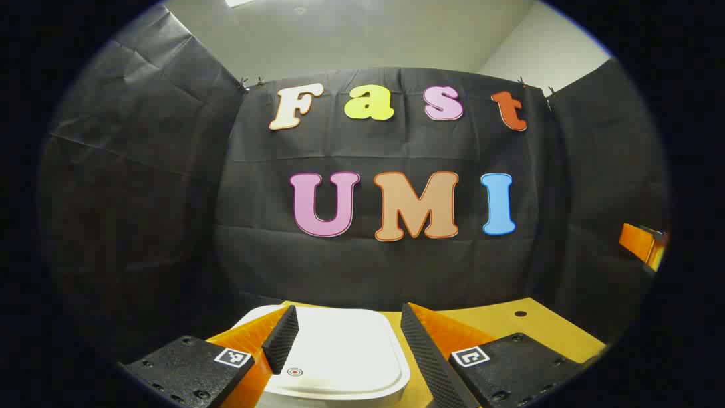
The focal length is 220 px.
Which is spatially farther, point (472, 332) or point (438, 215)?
point (438, 215)

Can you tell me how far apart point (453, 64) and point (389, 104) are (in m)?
1.43

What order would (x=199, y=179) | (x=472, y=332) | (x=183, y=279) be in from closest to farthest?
(x=472, y=332) < (x=183, y=279) < (x=199, y=179)

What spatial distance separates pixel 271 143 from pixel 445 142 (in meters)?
0.81

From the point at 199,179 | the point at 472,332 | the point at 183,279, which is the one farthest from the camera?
the point at 199,179

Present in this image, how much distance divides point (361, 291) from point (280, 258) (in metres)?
0.40

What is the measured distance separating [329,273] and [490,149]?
0.93 m

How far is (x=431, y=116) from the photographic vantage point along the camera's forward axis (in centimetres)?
84.1

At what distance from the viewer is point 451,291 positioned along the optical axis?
2.491ft

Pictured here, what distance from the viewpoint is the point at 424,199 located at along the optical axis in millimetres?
814

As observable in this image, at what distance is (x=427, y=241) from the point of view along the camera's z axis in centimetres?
79.2

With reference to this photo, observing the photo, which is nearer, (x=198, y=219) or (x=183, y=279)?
(x=183, y=279)

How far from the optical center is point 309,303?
33.15 inches

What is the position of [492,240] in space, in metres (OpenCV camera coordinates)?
(0.540, 0.169, 0.749)

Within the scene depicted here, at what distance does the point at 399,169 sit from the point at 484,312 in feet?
2.53

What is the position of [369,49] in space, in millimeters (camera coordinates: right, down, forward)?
(88, -1608, 1441)

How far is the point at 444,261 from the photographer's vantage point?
0.77 metres

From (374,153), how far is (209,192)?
814mm

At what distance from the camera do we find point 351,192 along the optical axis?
0.86 meters

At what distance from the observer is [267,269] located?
2.900 ft

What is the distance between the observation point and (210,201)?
2.784 feet

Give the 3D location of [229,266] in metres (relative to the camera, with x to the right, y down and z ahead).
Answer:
(-0.674, 0.365, 0.881)

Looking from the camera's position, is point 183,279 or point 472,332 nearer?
point 472,332
